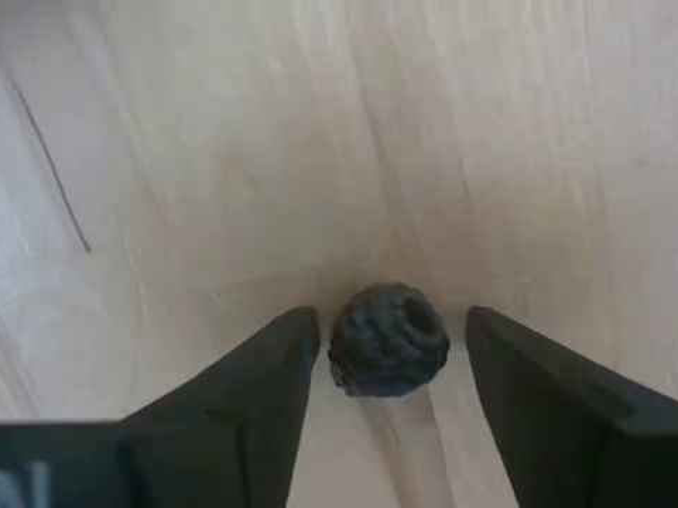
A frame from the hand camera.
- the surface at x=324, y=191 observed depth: 3.8 in
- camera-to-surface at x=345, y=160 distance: 3.7 in
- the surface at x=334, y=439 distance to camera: 4.4 in
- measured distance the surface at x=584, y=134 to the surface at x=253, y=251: 2.9 in
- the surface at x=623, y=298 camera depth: 4.1 in
